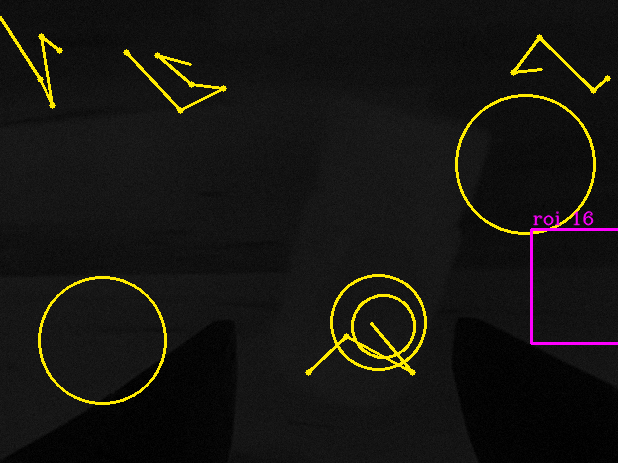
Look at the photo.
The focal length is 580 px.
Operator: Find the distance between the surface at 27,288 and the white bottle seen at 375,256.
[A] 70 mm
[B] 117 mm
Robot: [B] 117 mm
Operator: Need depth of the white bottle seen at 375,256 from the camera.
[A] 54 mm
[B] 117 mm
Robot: [B] 117 mm
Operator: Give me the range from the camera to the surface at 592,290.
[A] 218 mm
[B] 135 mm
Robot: [B] 135 mm
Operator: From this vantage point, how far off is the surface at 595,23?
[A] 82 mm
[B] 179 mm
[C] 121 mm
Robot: [C] 121 mm
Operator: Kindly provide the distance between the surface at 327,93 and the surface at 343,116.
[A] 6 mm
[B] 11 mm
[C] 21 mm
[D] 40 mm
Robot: [C] 21 mm
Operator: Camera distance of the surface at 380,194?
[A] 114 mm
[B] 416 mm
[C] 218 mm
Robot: [A] 114 mm
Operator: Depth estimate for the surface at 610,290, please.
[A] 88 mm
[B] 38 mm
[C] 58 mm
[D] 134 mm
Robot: [D] 134 mm
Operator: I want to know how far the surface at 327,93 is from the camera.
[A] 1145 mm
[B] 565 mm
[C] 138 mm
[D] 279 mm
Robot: [C] 138 mm
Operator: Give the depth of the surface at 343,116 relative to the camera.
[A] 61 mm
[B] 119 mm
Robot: [B] 119 mm
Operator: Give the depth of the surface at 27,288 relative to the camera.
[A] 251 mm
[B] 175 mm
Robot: [B] 175 mm
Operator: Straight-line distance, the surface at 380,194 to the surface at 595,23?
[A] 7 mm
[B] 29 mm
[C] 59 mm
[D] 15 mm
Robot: [C] 59 mm
